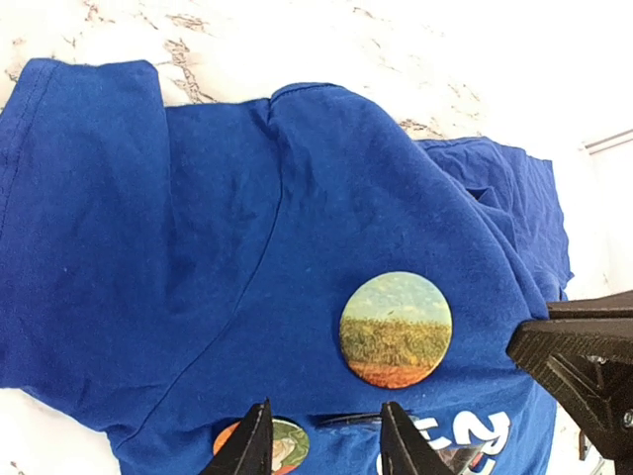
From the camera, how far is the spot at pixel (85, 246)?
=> 12 centimetres.
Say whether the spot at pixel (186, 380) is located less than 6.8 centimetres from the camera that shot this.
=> No.
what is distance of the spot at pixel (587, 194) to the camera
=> 51 centimetres.
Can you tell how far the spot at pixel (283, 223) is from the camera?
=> 17 centimetres.
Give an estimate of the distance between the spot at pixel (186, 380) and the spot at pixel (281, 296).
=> 6 centimetres.
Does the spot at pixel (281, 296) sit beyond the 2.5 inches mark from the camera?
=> Yes.
